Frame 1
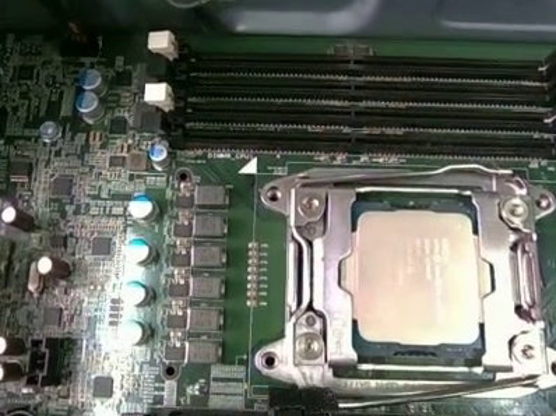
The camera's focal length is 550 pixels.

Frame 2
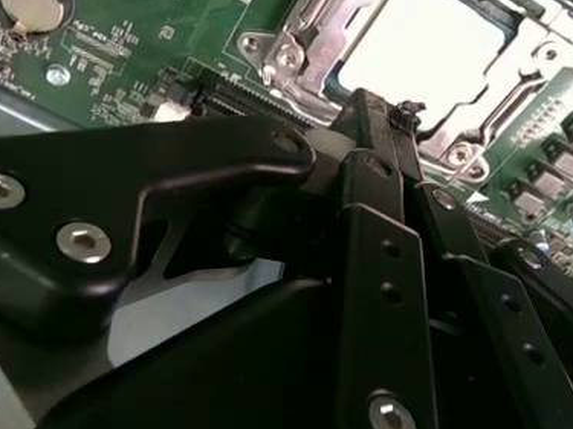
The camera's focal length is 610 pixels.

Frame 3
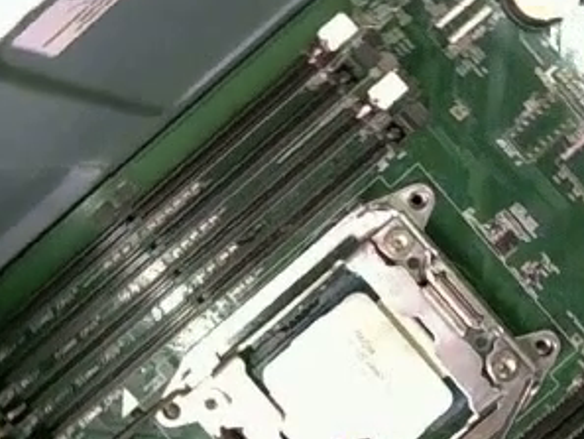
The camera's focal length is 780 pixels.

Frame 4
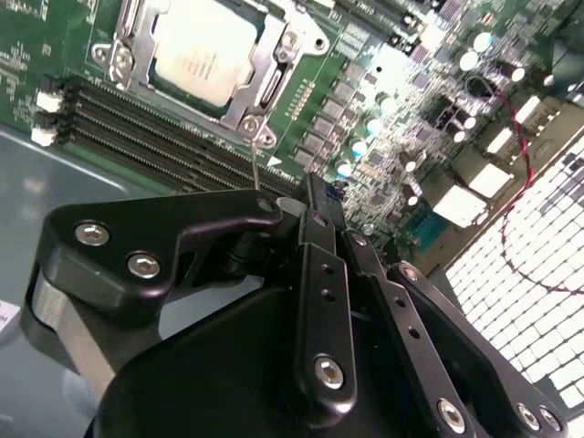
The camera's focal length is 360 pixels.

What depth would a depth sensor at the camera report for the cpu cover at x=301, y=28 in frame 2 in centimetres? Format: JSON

{"result_cm": 19}

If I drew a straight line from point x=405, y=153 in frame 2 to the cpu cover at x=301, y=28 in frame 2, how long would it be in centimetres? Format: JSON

{"result_cm": 7}

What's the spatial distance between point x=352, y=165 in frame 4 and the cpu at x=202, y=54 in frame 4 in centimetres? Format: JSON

{"result_cm": 10}

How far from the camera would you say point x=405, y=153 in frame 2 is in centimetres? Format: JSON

{"result_cm": 14}

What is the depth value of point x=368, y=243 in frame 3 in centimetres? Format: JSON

{"result_cm": 22}

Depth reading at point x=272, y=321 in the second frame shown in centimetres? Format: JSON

{"result_cm": 8}

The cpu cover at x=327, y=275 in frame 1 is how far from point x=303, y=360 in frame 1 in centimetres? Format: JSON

{"result_cm": 3}

